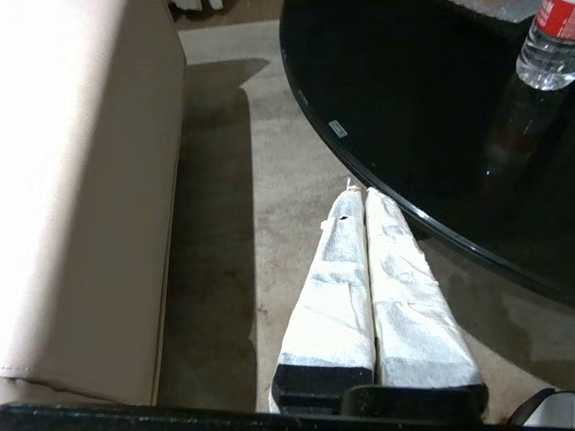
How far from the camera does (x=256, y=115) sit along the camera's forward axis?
3.530 feet

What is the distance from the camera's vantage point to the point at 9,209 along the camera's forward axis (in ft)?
1.32

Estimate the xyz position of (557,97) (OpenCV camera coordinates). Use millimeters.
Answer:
(296, -129, 398)

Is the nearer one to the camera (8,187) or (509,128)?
(509,128)

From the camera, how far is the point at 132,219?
549 millimetres

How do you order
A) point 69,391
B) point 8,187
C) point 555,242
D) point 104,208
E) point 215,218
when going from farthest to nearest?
point 215,218
point 104,208
point 8,187
point 69,391
point 555,242

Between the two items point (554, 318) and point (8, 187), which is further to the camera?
point (554, 318)

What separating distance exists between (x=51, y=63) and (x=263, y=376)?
569mm

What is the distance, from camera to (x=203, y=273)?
82.5 centimetres

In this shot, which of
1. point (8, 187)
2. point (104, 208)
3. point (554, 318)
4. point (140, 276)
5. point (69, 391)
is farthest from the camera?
point (554, 318)

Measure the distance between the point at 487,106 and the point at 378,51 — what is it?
153mm

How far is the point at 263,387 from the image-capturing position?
2.224ft

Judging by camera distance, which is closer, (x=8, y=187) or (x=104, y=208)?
(x=8, y=187)

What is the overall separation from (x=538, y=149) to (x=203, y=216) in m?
0.70

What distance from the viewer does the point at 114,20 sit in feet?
1.95

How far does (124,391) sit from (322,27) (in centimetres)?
51.6

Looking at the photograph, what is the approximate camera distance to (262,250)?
836 millimetres

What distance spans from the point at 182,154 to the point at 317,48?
62.2 centimetres

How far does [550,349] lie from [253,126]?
0.84 meters

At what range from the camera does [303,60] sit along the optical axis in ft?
1.58

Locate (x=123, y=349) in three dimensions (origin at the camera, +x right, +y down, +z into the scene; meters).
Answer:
(-0.194, 0.160, 0.480)

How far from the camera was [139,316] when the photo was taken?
0.54 meters

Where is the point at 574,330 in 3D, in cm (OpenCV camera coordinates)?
(51.5, 20.8, 64.5)
